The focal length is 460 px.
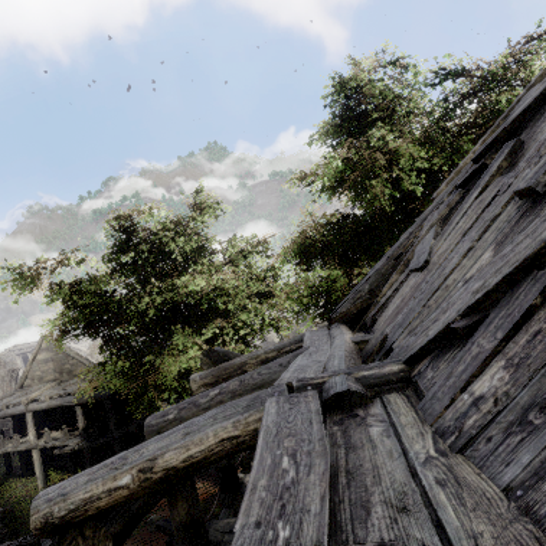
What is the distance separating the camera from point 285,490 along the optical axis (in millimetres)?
1856

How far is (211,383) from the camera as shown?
8.07 meters

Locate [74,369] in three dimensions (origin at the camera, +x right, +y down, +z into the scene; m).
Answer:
(-12.29, 6.07, 27.87)

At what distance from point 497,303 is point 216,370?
19.7ft

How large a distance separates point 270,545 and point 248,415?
2038 mm

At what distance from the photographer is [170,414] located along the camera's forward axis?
5946 millimetres

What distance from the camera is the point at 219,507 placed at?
15385 mm

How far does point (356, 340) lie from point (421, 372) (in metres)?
2.26

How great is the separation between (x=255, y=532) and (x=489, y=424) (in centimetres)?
114

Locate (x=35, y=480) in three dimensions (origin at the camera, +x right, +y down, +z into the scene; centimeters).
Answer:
(-1538, 1344, 2802)

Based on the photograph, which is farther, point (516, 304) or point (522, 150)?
point (522, 150)

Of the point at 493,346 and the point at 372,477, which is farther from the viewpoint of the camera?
the point at 493,346

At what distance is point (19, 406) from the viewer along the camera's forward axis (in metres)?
26.6

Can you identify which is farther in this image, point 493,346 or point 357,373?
point 357,373

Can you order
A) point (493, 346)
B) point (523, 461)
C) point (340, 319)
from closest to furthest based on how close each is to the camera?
point (523, 461) → point (493, 346) → point (340, 319)

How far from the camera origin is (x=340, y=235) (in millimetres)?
14479

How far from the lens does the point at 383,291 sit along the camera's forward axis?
257 inches

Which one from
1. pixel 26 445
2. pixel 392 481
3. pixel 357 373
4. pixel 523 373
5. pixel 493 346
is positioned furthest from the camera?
pixel 26 445

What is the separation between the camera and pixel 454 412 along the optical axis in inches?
90.4

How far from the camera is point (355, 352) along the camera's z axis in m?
4.80

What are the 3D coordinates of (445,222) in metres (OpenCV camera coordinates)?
(2.28, -0.62, 6.26)

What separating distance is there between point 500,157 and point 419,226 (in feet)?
8.36

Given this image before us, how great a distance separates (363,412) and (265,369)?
3022 millimetres
